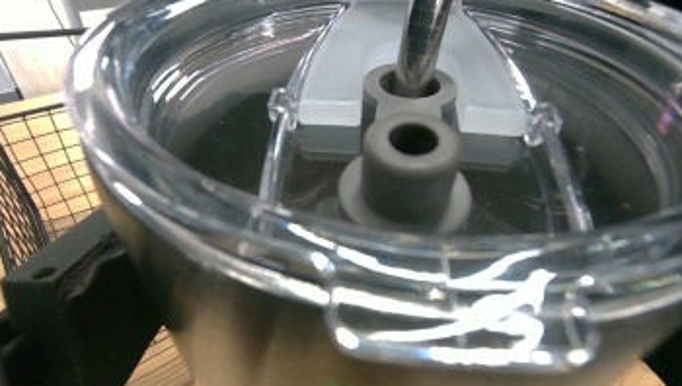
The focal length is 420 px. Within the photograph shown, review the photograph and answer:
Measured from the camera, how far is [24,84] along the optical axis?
166.3cm

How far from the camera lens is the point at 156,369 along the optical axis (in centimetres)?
22.0

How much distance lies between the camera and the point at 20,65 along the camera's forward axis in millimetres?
1778

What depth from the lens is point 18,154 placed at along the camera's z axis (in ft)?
1.144

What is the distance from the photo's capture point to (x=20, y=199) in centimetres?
26.7

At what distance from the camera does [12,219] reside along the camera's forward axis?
0.701 feet

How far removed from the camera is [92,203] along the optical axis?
31.0 centimetres

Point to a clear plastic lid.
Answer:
(462, 310)

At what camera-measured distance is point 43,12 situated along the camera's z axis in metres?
1.614

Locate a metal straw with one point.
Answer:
(427, 20)
